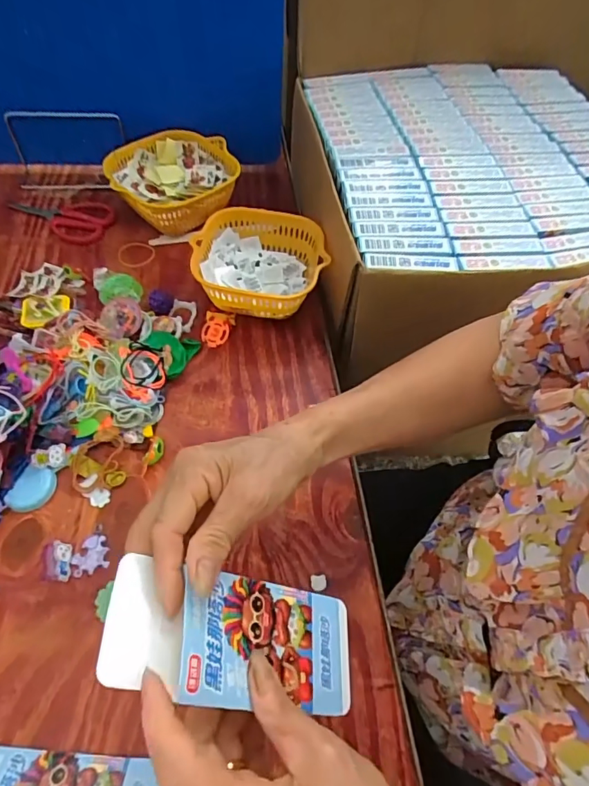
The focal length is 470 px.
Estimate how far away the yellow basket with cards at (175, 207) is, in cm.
61.5
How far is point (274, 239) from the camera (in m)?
0.50
